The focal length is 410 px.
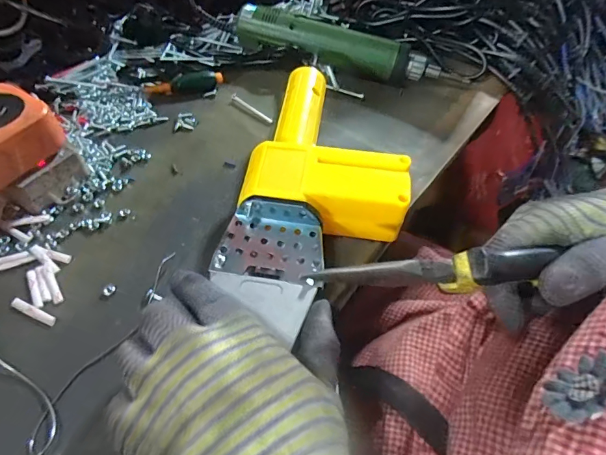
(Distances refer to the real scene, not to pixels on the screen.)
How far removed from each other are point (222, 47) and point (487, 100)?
0.300 meters

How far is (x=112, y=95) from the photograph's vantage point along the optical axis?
0.386 meters

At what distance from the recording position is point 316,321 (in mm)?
231

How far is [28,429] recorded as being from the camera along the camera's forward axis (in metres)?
0.205

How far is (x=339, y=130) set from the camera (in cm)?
38.2

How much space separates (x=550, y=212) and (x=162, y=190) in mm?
272

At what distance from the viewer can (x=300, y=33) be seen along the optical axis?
42.4 centimetres

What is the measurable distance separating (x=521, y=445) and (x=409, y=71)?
0.356 meters

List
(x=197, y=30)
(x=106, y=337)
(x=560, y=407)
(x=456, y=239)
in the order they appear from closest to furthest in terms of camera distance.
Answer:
1. (x=560, y=407)
2. (x=106, y=337)
3. (x=197, y=30)
4. (x=456, y=239)

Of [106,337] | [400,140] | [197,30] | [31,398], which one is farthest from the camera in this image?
[197,30]

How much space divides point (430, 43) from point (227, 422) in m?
0.460

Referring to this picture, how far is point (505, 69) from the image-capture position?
0.442 meters

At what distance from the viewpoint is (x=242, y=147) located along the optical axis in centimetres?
36.0

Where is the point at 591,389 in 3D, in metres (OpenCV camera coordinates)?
(0.124, 0.070, 0.175)

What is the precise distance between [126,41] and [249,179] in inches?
11.63

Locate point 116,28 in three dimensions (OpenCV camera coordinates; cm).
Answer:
(-21.2, -22.6, 46.0)

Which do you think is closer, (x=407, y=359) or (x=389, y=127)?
(x=407, y=359)

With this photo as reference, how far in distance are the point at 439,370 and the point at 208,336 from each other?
7.80 inches

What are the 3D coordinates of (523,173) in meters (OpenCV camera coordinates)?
(0.480, -0.118, 0.882)

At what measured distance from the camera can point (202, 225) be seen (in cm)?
30.3

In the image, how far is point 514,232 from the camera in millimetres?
243

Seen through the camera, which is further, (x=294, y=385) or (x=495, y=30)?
(x=495, y=30)
